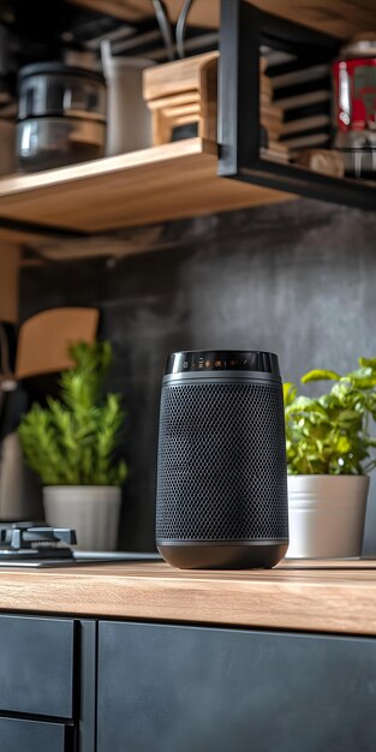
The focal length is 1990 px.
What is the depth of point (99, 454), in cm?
266.1
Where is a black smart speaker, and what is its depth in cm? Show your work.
Location: (221, 461)
Edges: (221, 351), (221, 567)
Size in the image = 567 - 351 = 216 px
Real size ≈ 22.1 cm
Distance from the camera = focal length * real size / size in the image = 1990 * 22.1 / 216 = 203.6 cm
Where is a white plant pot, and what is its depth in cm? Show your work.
Location: (326, 515)
Edges: (309, 557), (342, 476)
Size in the image = sqrt((342 - 309)^2 + (557 - 476)^2) = 87 px
Real size ≈ 9.9 cm
Distance from the camera = focal length * real size / size in the image = 1990 * 9.9 / 87 = 226.4 cm
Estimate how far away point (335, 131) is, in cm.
233.6
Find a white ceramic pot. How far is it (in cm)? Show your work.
Location: (125, 103)
Edges: (107, 41), (130, 150)
Size in the image = sqrt((130 - 107)^2 + (150 - 41)^2) = 111 px
Real size ≈ 14.4 cm
Distance from the camera = focal length * real size / size in the image = 1990 * 14.4 / 111 = 258.2 cm
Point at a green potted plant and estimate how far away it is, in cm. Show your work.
Location: (78, 448)
Edges: (76, 342), (83, 549)
Size in the image = sqrt((83 - 76)^2 + (549 - 342)^2) = 207 px
Real size ≈ 27.8 cm
Distance from the camera = focal length * real size / size in the image = 1990 * 27.8 / 207 = 267.3 cm
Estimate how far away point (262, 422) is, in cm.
204.0
